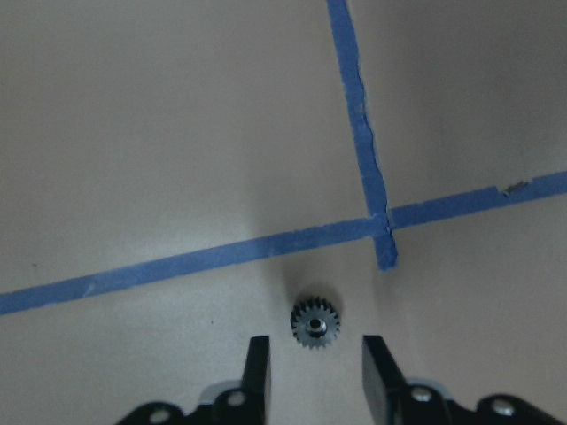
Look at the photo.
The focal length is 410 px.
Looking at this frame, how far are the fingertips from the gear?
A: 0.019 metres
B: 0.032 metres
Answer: B
